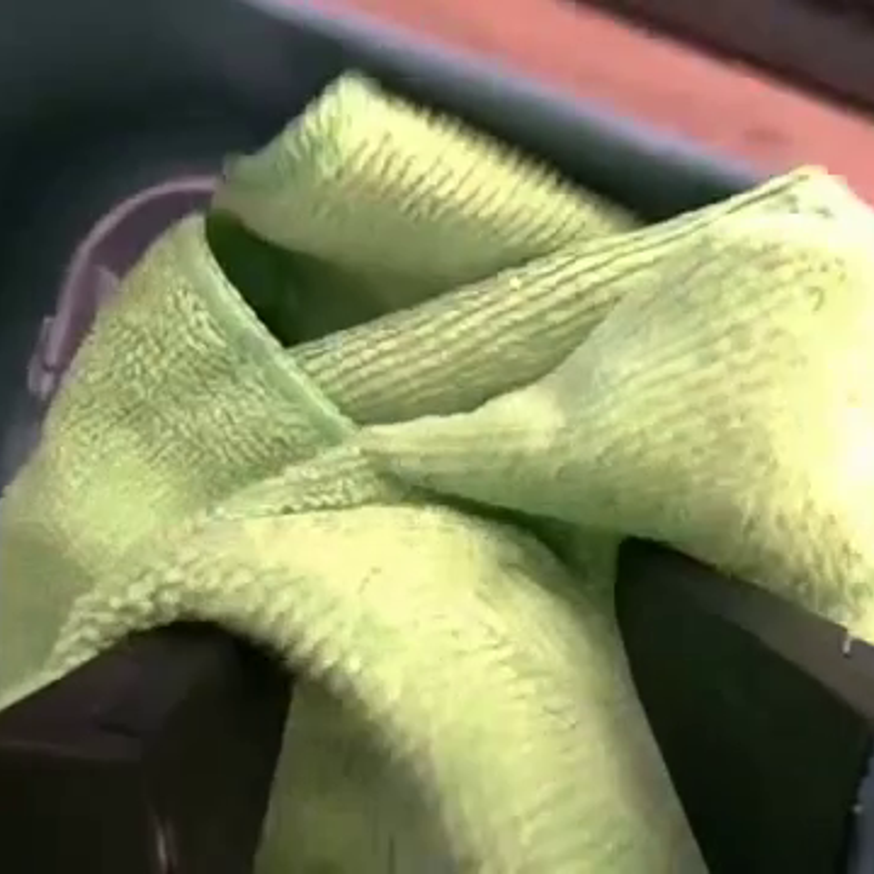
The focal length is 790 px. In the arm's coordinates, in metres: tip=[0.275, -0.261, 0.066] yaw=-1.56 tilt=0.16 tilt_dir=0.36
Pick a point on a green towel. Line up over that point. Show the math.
Green towel: pixel (433, 377)
Spot straight below the gripper: (472, 570)
Gap right in the picture ≈ -0.006 m
Gap up in the picture ≈ 0.027 m
Picture right, in the arm's axes = (cos(yaw), sin(yaw)) = (cos(-1.56), sin(-1.56)) = (0.011, -1.000)
Picture up, in the arm's axes = (-sin(yaw), cos(yaw)) = (1.000, 0.011)
Move = gap right · picture right + gap up · picture up = -0.006 · (0.011, -1.000) + 0.027 · (1.000, 0.011) = (0.027, 0.006) m
New position = tip + move = (0.275, -0.261) + (0.027, 0.006) = (0.302, -0.255) m
Length of the move = √(0.027² + 0.006²) = 0.028 m
Lined up already (within 0.02 m)? 0.028 ≥ 0.02, so no
